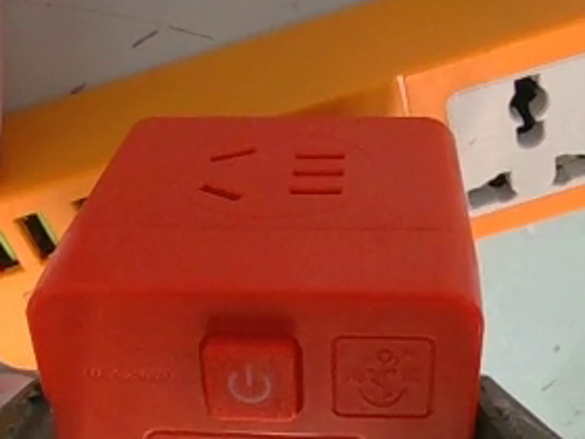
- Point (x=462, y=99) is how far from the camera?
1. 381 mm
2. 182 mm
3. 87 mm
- 2.
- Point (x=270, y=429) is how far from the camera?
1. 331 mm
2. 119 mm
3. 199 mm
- 2.
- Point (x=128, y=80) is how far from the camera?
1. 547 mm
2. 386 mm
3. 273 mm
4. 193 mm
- 4.
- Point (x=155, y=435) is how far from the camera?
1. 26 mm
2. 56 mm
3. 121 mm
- 3.
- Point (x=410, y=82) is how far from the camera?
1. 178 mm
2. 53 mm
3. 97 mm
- 1.
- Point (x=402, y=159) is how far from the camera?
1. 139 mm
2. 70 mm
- 1.
